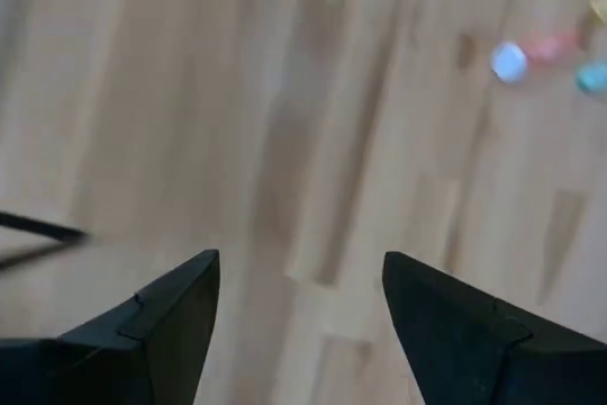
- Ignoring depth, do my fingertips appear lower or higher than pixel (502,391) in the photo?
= higher
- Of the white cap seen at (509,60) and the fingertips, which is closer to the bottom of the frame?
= the fingertips
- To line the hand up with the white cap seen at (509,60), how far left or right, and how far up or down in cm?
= 18.5 right; 6.7 up
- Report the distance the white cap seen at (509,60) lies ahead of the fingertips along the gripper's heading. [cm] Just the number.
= 22.9
